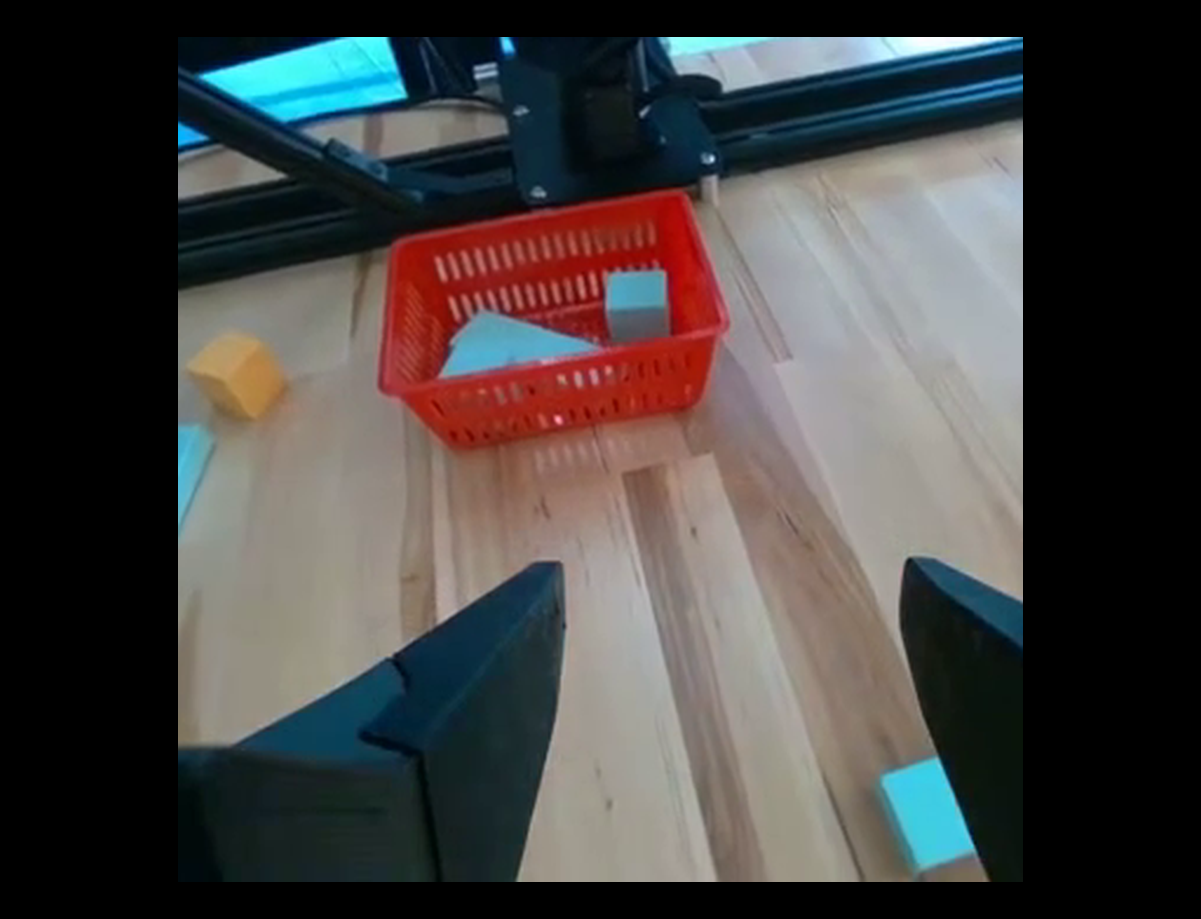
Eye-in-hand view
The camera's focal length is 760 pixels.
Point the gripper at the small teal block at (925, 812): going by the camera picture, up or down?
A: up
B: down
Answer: B
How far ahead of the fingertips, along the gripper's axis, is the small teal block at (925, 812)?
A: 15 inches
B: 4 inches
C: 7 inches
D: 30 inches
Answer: B
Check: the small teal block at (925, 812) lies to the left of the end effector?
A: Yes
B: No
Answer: B
